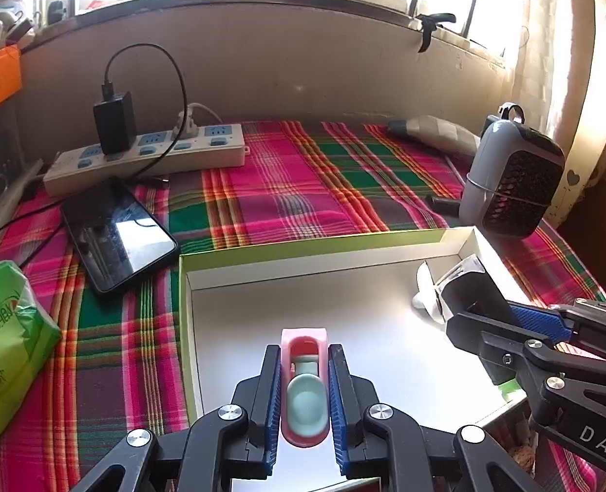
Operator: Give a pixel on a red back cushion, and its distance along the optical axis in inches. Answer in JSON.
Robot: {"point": null, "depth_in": null}
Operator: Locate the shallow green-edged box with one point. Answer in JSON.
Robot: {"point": [318, 242]}
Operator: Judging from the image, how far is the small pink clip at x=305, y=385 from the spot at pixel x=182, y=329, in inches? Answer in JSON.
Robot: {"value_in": 3.0}
